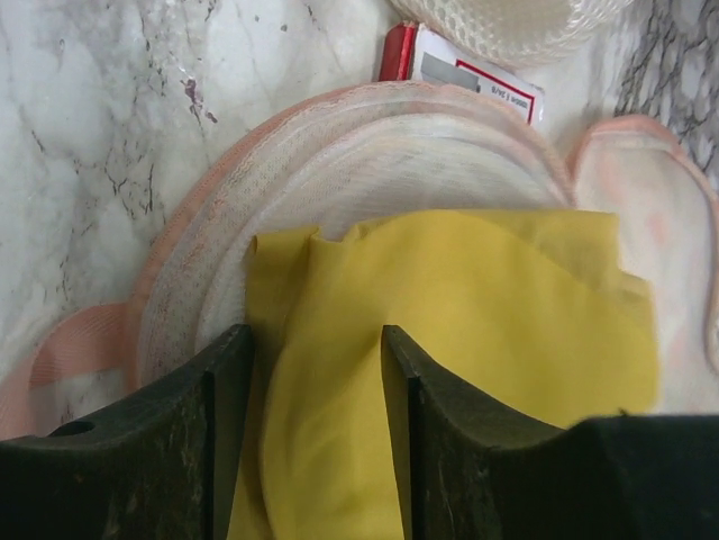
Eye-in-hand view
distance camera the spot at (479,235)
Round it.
16 cm

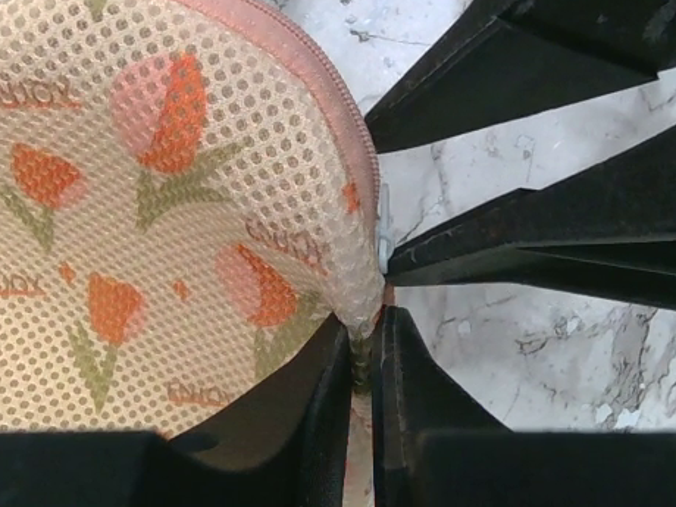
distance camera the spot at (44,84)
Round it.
14 cm

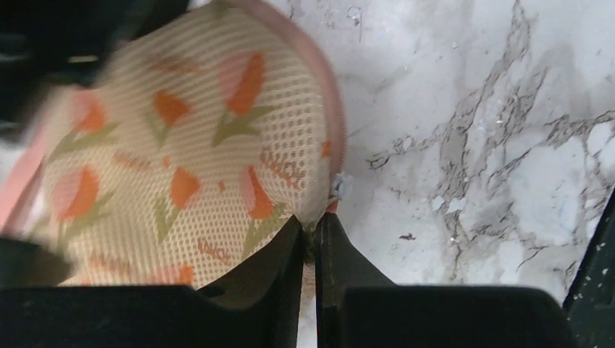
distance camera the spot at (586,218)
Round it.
19 cm

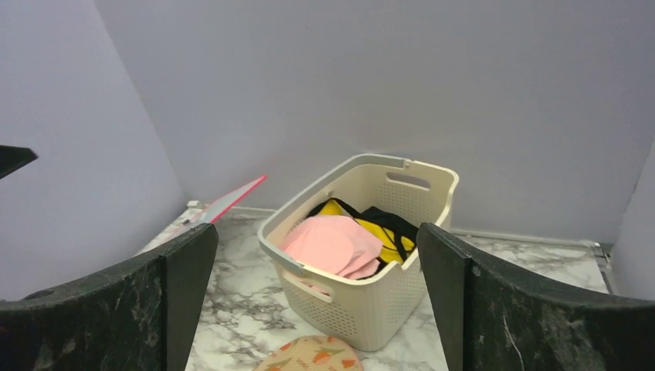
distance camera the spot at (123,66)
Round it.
91 cm

